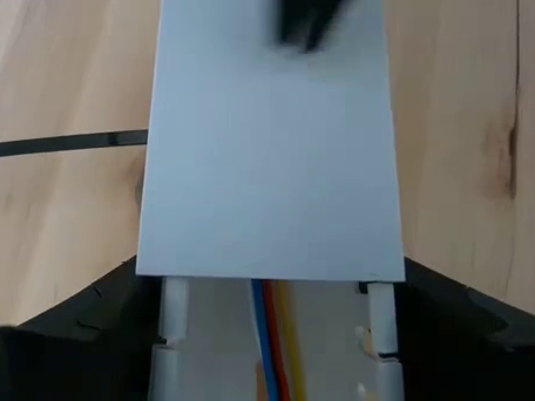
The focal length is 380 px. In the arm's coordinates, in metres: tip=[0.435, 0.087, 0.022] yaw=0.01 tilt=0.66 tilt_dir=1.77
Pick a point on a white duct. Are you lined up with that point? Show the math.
White duct: pixel (270, 155)
Going straight down, the gripper lands at: (270, 260)
Error right in the picture ≈ 0.003 m
Error up in the picture ≈ 0.017 m
Picture right, in the arm's axes = (cos(yaw), sin(yaw)) = (cos(0.01), sin(0.01)) = (1.000, 0.010)
Picture up, in the arm's axes = (-sin(yaw), cos(yaw)) = (-0.010, 1.000)
Move = error right * picture right + error up * picture up = 0.003 * (1.000, 0.010) + 0.017 * (-0.010, 1.000) = (0.003, 0.017) m
Target = tip + move = (0.435, 0.087) + (0.003, 0.017) = (0.438, 0.104) m
Length of the move = sqrt(0.003^2 + 0.017^2) = 0.017 m
Lined up (within 0.02 m)? 0.017 < 0.02, so yes
